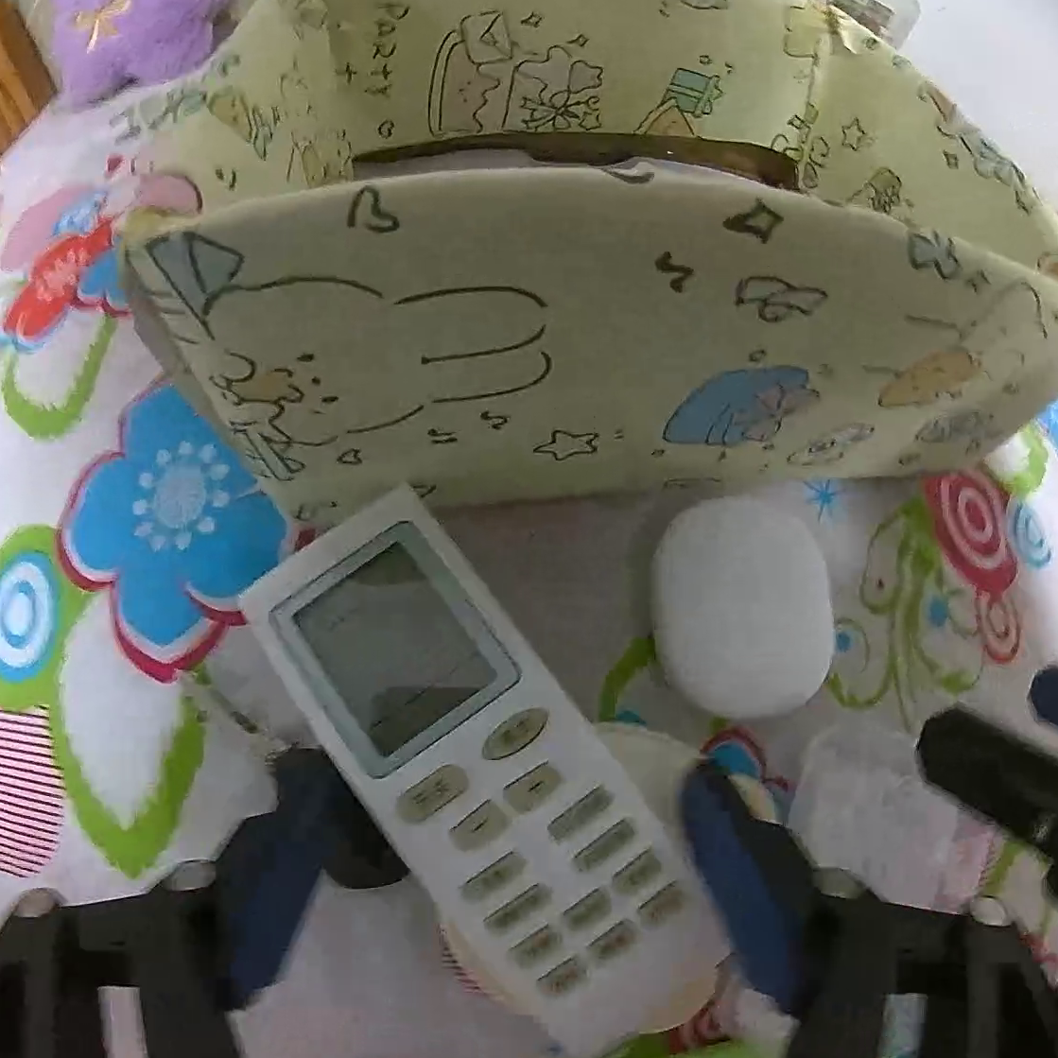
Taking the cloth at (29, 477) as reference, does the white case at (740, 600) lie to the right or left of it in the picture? Right.
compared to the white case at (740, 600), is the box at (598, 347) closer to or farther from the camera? Closer.
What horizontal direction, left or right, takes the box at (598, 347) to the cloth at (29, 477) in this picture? Left.
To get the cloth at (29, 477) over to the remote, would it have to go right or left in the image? Right.
